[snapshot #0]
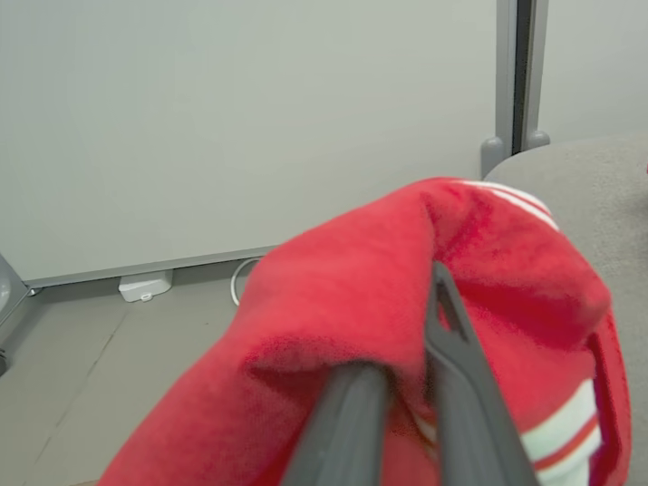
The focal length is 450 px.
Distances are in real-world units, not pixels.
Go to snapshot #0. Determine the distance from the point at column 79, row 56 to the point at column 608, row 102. 830 mm.
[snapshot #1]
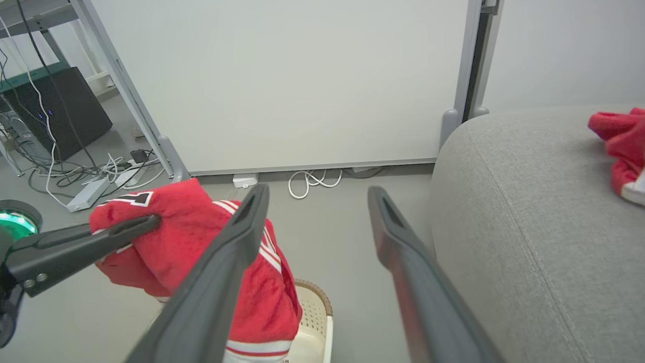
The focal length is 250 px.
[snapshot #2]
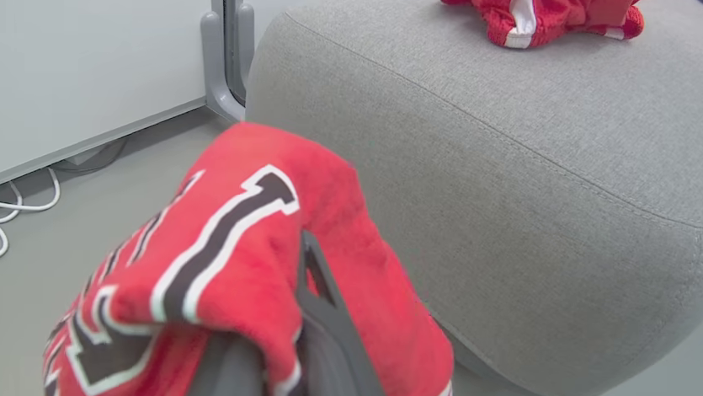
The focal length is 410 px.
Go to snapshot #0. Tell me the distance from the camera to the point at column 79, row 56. 715 mm.
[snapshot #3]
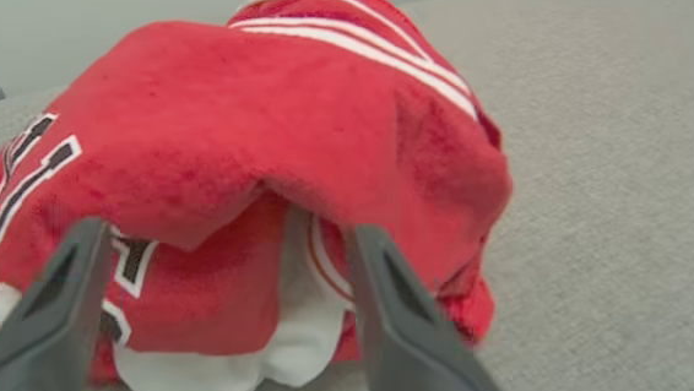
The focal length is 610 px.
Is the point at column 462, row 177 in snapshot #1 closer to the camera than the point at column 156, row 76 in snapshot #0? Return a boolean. True
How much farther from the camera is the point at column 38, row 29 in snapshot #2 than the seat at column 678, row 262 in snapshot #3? 215 mm.
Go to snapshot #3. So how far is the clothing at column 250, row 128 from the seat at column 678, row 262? 246 mm.
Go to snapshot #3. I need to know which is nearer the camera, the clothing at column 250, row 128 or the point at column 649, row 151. The clothing at column 250, row 128.
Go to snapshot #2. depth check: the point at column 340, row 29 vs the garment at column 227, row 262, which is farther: The point at column 340, row 29.
